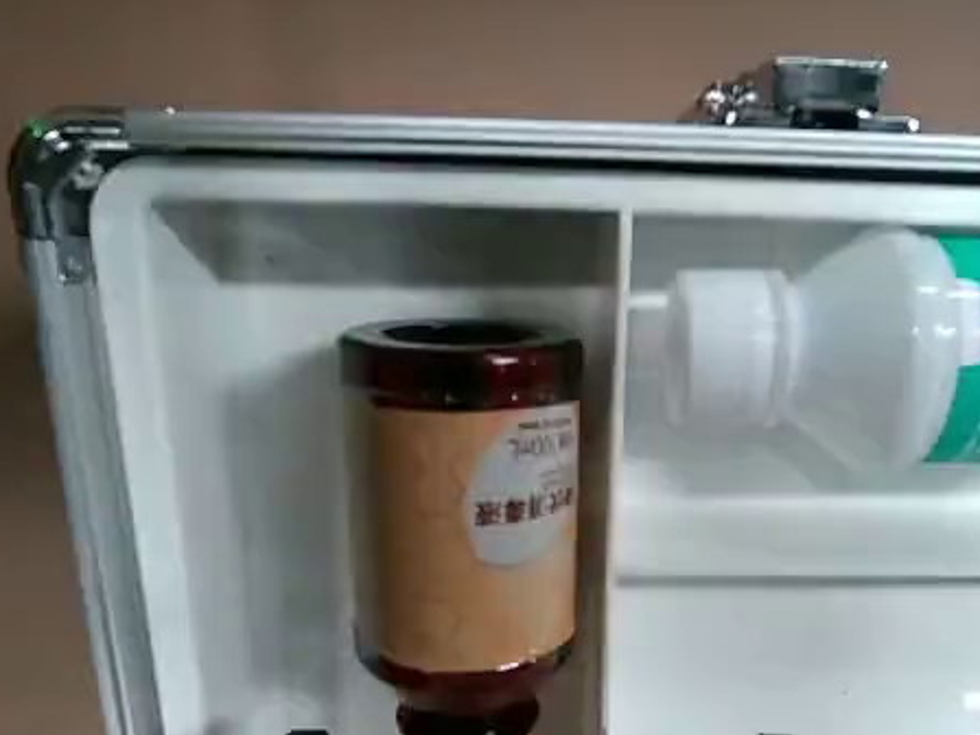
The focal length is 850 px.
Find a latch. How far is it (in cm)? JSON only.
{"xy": [795, 88], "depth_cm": 13.2}
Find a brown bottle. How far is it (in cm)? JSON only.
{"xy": [464, 405], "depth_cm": 14.0}
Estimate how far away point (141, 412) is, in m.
0.14
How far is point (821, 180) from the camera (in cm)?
13.9
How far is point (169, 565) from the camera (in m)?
0.15
